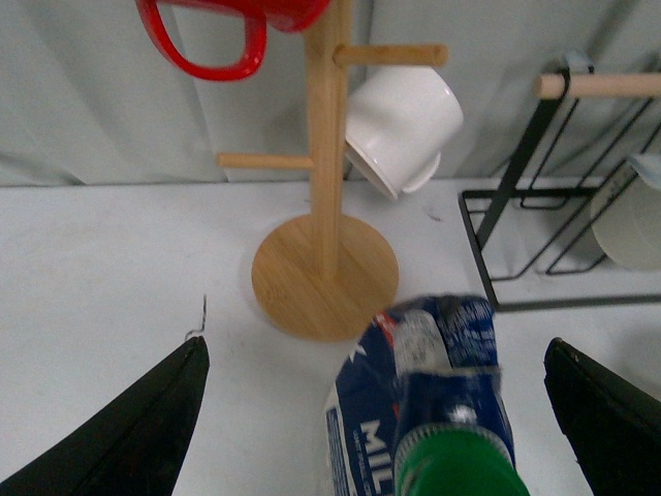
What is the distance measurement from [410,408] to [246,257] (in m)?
0.291

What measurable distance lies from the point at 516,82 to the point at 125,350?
14.59 inches

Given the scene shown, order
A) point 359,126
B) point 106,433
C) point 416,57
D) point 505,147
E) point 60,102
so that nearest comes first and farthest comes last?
point 106,433 < point 416,57 < point 359,126 < point 60,102 < point 505,147

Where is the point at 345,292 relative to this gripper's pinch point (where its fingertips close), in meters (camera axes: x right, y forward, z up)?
(0.004, 0.239, -0.010)

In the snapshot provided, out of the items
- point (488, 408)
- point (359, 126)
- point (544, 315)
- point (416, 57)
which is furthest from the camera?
point (544, 315)

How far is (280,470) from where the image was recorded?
276 mm

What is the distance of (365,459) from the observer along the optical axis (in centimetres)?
17.7

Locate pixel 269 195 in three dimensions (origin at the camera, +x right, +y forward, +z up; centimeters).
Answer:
(-6.2, 42.0, 6.0)

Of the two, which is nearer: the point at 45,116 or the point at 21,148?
the point at 45,116

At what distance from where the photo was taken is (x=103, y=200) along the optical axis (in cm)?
41.4

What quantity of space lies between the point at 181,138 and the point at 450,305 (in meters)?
0.301

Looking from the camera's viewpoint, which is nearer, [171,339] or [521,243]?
[171,339]

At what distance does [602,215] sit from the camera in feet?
0.969

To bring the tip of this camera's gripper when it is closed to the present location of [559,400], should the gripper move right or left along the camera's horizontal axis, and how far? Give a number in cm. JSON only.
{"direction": "right", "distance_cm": 4.3}

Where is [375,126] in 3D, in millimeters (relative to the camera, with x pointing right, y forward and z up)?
(27, 243, 75)

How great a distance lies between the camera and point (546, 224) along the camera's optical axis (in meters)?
0.401

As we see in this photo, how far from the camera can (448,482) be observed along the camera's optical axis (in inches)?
3.46

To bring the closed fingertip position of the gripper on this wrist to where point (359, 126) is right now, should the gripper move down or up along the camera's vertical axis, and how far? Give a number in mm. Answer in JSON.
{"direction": "up", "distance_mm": 97}

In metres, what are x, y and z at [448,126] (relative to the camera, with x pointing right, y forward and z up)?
(0.073, 0.255, 0.079)

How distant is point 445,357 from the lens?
112 mm

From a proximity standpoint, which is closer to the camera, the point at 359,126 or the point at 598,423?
the point at 598,423

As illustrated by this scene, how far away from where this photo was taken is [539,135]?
266 mm

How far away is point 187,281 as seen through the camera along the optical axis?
36.1 cm

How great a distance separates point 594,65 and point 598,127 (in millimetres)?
61

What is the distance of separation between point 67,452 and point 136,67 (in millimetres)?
293

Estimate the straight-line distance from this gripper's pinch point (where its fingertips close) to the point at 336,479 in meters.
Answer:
0.120

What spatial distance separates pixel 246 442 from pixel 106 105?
0.271 meters
